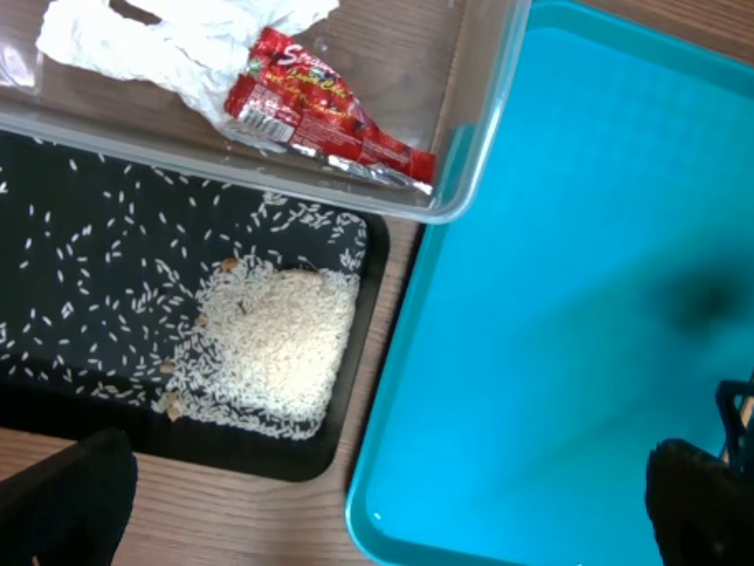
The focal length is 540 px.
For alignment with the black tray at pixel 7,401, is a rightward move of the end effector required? No
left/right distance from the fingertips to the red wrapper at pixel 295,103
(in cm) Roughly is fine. 6 centimetres to the left to line up with the red wrapper at pixel 295,103.
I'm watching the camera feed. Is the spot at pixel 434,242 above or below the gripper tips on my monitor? The spot at pixel 434,242 appears above the gripper tips in the image.
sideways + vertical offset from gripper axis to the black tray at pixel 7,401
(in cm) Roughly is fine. The sideways and vertical offset from the gripper's axis to the black tray at pixel 7,401 is 26 centimetres to the left and 16 centimetres down.
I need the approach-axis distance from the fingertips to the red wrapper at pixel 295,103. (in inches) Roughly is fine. That'd be 10 inches.
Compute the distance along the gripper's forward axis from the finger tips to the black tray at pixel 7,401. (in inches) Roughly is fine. I'd say 8 inches.
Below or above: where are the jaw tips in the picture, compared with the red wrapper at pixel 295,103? The jaw tips appear below the red wrapper at pixel 295,103 in the picture.
